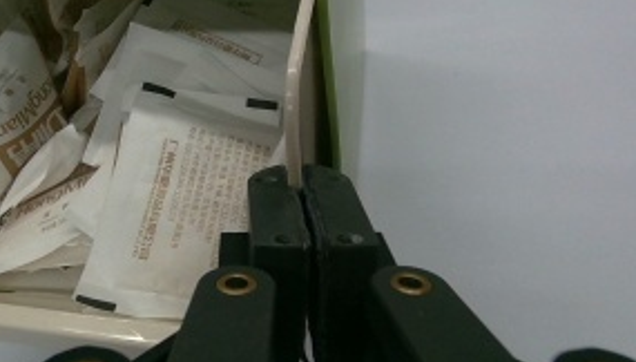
### Locate any sachets with one point.
(175, 199)

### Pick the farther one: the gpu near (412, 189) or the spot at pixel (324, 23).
I can't find the gpu in this picture.

### Range to the spot at pixel (248, 320), in mm?
Roughly 62 mm.

